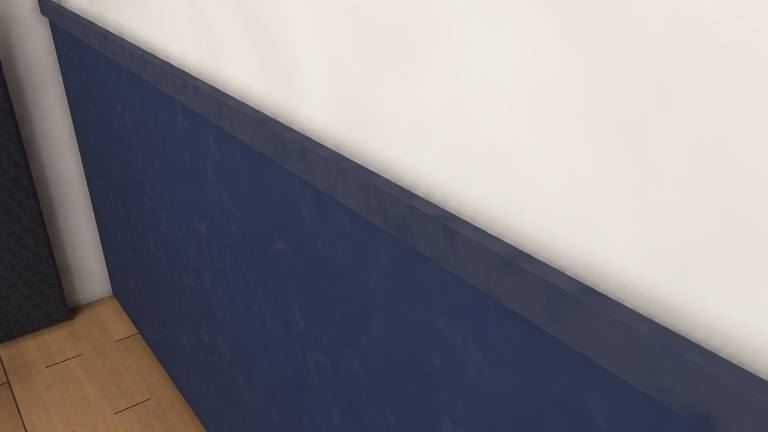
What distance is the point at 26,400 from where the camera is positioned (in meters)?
2.35

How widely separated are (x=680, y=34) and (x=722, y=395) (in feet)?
1.00

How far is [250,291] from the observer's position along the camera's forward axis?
146.7 centimetres

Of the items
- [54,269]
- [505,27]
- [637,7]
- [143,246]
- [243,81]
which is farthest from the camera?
[54,269]

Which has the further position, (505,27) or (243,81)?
(243,81)

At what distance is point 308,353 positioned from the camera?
1296 millimetres

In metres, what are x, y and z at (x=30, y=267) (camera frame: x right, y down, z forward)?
(-1.388, 0.202, 2.585)

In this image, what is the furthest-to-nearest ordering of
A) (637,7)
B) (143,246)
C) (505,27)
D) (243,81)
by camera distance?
(143,246) → (243,81) → (505,27) → (637,7)

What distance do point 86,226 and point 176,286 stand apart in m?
1.01

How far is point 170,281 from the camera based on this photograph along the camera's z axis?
2029 millimetres

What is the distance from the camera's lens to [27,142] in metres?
2.51

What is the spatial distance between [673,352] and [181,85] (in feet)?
3.73

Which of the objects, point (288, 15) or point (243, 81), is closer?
point (288, 15)

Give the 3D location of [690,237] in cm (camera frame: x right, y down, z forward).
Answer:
(28.5, 2.0, 61.3)

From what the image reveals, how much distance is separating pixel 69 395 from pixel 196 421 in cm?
50.8

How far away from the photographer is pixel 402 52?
88.0 centimetres

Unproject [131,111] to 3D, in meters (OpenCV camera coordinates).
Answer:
(-0.706, -0.292, 1.841)

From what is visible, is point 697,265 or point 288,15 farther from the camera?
point 288,15

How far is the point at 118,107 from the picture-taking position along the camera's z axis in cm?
194.4

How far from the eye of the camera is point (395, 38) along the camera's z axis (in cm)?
88.4

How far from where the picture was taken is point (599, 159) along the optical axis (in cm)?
67.1

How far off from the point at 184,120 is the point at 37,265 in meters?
1.49

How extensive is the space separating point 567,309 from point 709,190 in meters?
0.17
